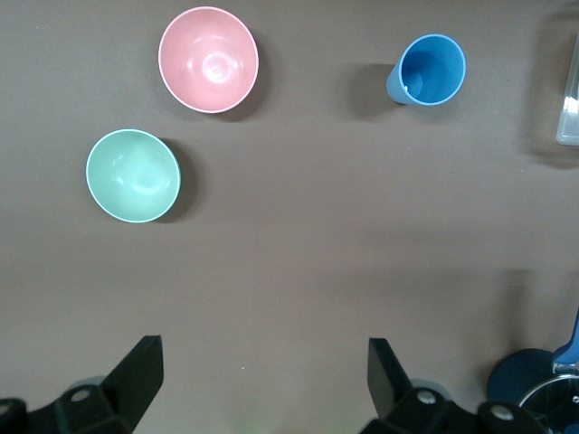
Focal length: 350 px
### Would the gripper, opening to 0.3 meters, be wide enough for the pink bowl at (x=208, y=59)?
Yep

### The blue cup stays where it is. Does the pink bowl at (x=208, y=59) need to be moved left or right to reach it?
Right

